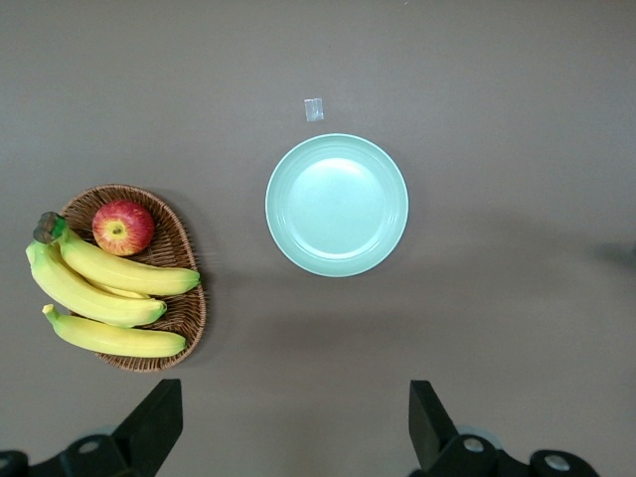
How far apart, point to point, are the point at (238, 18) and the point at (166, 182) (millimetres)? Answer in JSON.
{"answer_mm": 249}
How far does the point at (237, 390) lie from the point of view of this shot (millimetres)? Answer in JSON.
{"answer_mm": 603}
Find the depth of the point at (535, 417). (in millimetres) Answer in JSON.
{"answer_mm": 592}
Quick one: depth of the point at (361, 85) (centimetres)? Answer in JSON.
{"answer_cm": 53}
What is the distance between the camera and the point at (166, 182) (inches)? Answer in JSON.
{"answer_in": 22}
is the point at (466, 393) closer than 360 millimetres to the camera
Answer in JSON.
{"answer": false}
